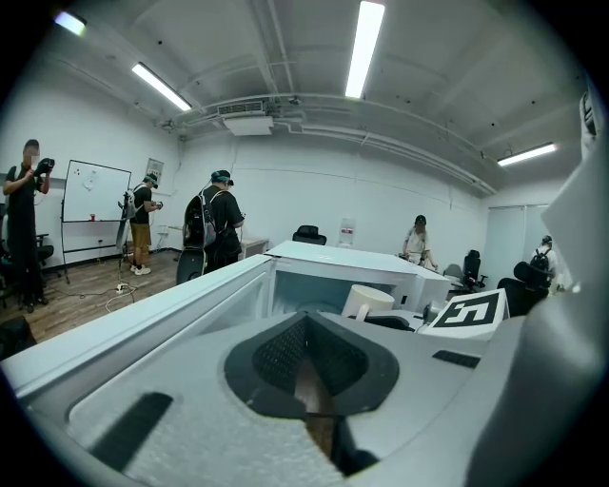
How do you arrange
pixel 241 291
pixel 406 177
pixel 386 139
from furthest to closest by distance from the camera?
pixel 406 177, pixel 386 139, pixel 241 291

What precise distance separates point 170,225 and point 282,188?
120.48 inches

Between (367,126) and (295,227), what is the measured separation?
245.0 cm

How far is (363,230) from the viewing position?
2637mm

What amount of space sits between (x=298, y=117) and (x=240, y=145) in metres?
1.468

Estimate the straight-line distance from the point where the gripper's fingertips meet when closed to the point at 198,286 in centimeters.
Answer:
11.9

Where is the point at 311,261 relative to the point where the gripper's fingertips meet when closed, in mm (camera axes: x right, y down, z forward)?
(7, -11, 189)

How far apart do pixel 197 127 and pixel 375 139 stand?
401.2 centimetres

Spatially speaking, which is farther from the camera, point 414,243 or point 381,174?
point 381,174

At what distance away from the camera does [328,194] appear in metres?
2.654

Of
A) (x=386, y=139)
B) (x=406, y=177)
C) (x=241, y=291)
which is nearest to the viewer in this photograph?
(x=241, y=291)

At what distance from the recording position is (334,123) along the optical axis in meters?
2.236

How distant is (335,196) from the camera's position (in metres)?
2.646

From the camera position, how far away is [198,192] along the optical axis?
2.798 meters

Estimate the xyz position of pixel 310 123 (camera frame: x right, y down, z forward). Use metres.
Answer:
(0.104, -2.007, 2.043)

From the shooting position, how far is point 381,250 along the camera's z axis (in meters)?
2.627

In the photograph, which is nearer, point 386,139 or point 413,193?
point 386,139

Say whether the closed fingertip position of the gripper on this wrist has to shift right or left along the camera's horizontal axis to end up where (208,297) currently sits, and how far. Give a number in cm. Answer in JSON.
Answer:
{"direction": "left", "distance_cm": 10.3}

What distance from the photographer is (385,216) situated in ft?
8.483

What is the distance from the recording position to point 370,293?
9.09 inches

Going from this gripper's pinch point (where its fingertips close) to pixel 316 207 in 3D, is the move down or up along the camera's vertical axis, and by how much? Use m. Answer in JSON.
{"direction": "up", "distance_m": 0.683}

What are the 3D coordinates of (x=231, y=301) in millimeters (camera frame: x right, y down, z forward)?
(-90, 75, 159)

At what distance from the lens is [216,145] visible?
106.26 inches

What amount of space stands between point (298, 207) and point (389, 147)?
80.67 inches

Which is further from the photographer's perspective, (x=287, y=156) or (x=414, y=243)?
(x=287, y=156)

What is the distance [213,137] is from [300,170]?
2.395 metres

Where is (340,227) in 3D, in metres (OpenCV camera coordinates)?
(0.675, -0.247, 2.670)
